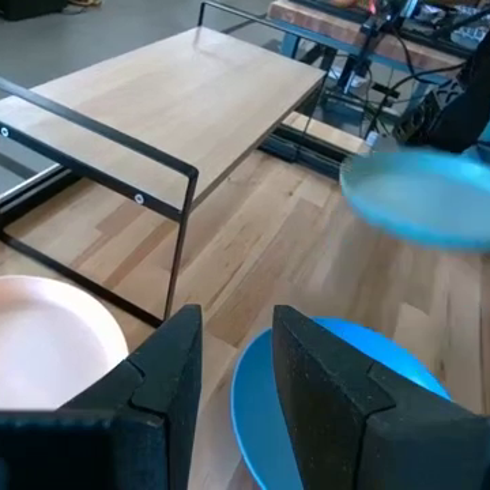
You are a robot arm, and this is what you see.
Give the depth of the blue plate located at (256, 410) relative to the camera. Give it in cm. approximately 35.5 cm
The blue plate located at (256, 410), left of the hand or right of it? right
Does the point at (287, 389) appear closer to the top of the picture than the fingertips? no
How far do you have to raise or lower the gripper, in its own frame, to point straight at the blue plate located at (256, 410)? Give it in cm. down 18.8 cm
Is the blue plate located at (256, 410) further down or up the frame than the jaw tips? down
